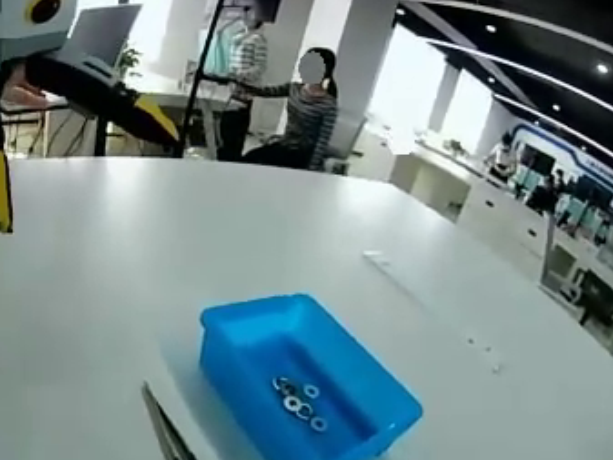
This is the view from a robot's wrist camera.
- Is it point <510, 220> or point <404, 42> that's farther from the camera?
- point <404, 42>
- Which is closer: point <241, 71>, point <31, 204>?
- point <31, 204>
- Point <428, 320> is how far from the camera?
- 1.7 feet
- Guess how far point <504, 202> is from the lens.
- 8.7 feet
